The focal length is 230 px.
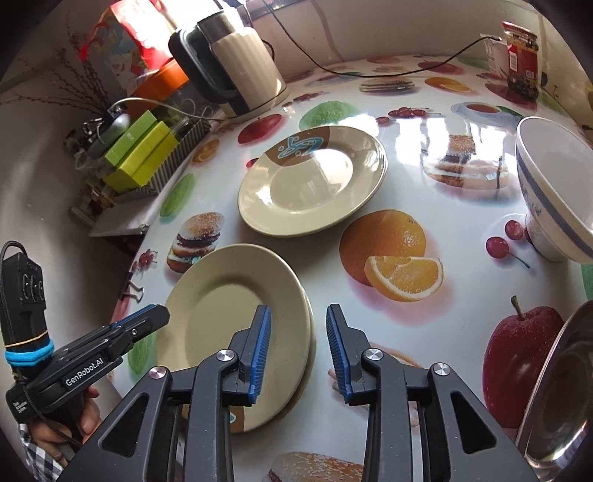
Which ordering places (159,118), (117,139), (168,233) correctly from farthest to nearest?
(159,118) > (117,139) > (168,233)

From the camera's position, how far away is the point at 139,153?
369 mm

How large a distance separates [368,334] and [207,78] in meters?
0.395

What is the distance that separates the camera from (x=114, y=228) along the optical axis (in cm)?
47.5

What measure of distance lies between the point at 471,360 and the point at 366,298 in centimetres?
8.4

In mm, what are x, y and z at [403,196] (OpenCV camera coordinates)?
(88, -46, 169)

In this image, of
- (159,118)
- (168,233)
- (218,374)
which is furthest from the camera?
(159,118)

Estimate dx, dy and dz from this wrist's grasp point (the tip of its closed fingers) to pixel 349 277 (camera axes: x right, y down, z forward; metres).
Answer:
(0.036, -0.019, 0.027)

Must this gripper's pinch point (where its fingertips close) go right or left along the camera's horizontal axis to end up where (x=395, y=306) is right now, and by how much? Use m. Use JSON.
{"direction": "right", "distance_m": 0.062}

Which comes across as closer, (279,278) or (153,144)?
(279,278)

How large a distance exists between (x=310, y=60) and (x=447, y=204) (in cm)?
53.0

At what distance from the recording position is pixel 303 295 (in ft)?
0.457

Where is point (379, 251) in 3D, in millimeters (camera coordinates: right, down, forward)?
(59, -1, 156)

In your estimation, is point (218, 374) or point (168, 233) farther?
point (168, 233)

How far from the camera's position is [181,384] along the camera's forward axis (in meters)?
0.064

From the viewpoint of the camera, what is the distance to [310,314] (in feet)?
0.442

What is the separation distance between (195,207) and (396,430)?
1.048 ft

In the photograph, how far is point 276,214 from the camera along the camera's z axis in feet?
0.661

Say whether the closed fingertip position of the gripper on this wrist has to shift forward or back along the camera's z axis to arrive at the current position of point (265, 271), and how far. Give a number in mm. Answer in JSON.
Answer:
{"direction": "forward", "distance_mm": 35}

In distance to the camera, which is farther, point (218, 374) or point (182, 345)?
point (182, 345)

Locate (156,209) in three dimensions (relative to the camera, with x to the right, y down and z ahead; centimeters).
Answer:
(-27.8, -8.5, 38.9)

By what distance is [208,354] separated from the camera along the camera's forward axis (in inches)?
6.25

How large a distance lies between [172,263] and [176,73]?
19.12 inches

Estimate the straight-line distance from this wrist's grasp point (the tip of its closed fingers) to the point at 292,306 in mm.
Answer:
14

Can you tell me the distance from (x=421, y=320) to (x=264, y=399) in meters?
0.110

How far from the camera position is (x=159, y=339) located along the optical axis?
16.8cm

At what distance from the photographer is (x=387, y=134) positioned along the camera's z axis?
0.212 metres
